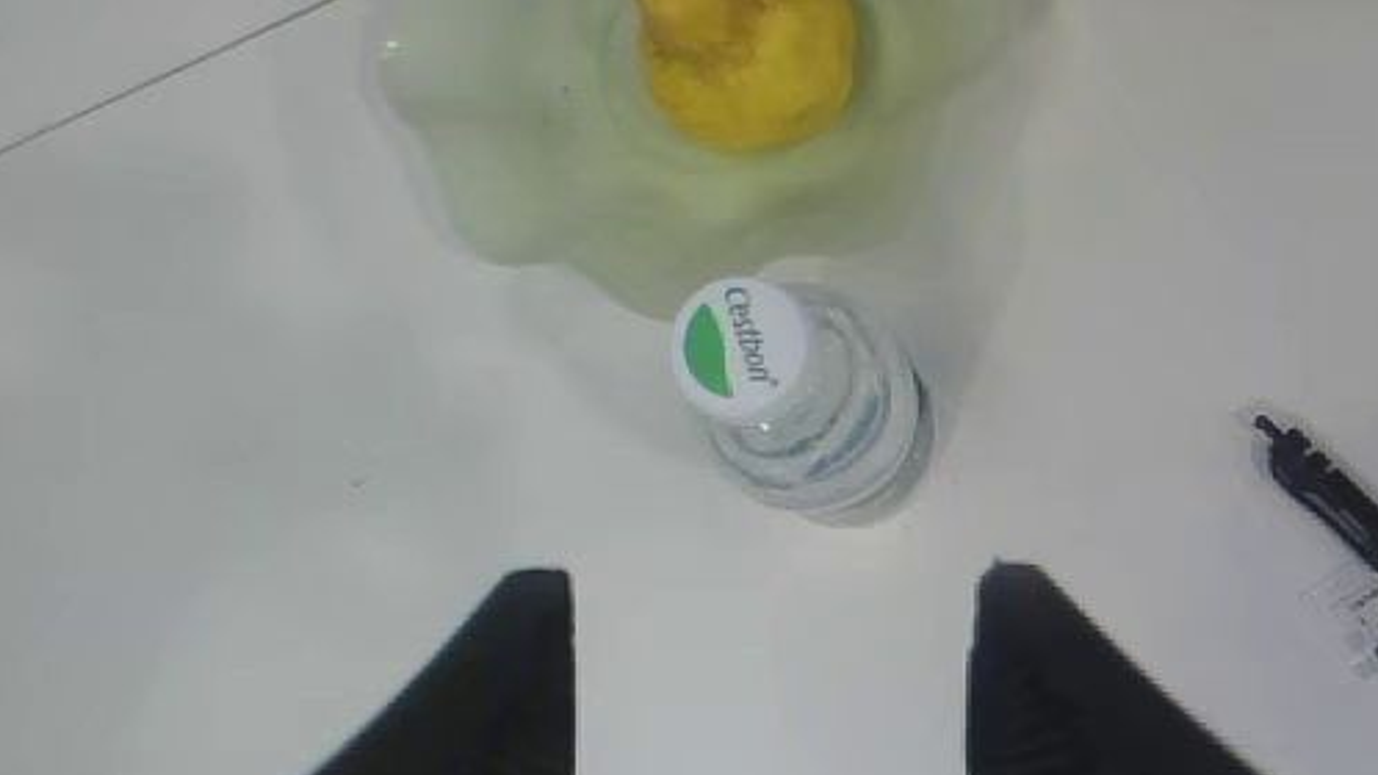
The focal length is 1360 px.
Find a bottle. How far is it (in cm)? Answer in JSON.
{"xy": [812, 399], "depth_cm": 29.7}
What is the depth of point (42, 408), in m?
0.530
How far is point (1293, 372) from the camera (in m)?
0.433
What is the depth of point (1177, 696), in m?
0.418
